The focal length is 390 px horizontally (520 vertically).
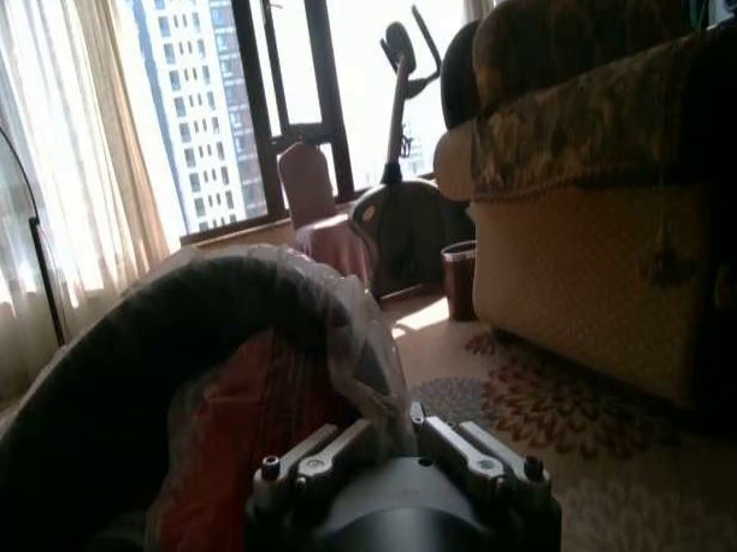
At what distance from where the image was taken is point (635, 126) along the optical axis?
79.6cm

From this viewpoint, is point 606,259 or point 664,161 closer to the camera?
point 664,161

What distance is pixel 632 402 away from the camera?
1.092 meters

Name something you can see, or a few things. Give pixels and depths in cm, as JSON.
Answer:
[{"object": "trash bin", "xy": [160, 351], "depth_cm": 22.4}]

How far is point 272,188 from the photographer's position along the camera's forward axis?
320.8cm

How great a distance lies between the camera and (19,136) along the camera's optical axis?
2482mm

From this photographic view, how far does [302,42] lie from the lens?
125.46 inches

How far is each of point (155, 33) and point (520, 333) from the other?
9.698ft

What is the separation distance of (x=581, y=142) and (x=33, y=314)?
318.8 centimetres

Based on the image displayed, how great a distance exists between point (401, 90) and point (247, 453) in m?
2.481

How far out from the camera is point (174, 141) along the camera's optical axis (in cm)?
294.6

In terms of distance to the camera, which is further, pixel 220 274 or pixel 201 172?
pixel 201 172

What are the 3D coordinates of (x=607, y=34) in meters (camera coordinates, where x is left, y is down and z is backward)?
(-0.883, -0.671, -1.458)

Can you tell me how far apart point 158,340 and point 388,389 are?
134 millimetres

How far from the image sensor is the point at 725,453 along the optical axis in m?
0.866

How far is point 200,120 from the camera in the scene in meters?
3.005

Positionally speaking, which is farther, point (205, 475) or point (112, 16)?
point (112, 16)

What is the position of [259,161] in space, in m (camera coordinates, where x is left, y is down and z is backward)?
(0.877, -0.687, -3.162)
